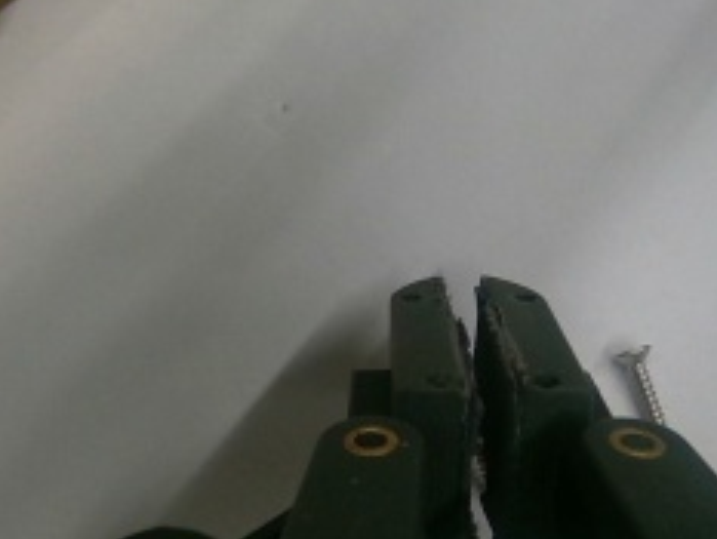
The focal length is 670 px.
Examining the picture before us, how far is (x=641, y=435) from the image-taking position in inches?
2.75

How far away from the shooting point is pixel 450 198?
134mm

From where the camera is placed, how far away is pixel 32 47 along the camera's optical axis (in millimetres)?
144

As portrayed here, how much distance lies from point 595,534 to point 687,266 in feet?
0.273

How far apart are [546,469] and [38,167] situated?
0.110 m

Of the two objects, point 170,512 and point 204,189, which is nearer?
point 170,512

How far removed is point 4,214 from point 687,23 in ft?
0.511

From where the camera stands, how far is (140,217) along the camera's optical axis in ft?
0.424

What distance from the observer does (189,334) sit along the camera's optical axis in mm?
120

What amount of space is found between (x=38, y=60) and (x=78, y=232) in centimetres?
4.2

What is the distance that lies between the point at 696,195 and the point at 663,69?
0.110 ft

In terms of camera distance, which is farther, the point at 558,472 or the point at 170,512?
the point at 170,512

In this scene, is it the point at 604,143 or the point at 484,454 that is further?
the point at 604,143

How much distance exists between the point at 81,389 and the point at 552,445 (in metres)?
0.081

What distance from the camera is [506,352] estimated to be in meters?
0.081

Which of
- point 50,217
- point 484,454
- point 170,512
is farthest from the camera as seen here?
point 50,217

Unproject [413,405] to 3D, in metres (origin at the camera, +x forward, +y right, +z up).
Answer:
(0.075, 0.006, -0.015)

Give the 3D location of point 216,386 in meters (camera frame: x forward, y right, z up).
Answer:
(0.117, -0.024, -0.020)

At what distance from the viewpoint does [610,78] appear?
0.488ft

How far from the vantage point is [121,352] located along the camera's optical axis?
11.8 centimetres

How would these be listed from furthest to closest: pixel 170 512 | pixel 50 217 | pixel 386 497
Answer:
pixel 50 217 → pixel 170 512 → pixel 386 497

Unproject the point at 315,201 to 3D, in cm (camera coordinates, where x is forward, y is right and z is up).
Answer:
(13.3, -0.8, 1.3)

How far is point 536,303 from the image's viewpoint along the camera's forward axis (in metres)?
0.091
